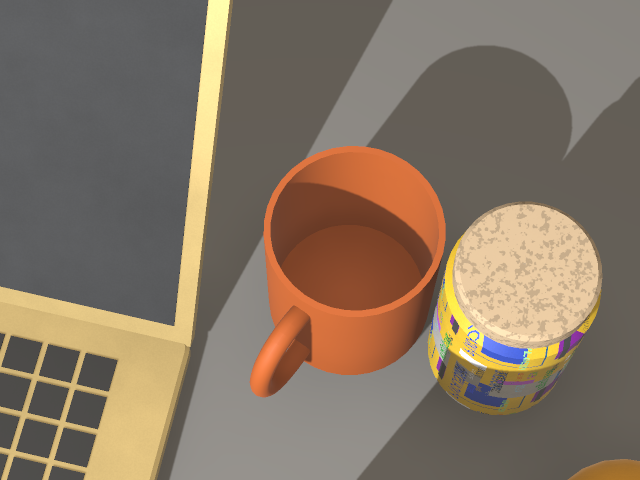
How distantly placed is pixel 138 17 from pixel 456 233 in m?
0.220

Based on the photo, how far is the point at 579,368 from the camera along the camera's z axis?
2.529 ft

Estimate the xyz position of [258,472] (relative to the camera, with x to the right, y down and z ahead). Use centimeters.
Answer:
(-3.0, 11.3, 75.2)

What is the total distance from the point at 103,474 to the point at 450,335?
18.1 cm

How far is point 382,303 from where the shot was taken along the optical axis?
0.777m

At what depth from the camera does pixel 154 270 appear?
2.413 feet

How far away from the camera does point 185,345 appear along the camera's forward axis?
0.759m

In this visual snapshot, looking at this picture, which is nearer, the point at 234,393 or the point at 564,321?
the point at 564,321

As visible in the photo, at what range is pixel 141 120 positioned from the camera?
689mm

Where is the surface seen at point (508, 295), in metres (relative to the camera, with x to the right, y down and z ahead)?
(0.079, 0.023, 0.649)

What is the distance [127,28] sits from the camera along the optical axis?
66.3cm

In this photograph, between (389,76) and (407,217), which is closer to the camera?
(407,217)

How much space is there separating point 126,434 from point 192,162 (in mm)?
141

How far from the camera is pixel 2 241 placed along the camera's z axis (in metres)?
0.743

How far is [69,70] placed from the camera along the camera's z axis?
0.681m

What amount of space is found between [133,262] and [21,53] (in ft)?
0.379
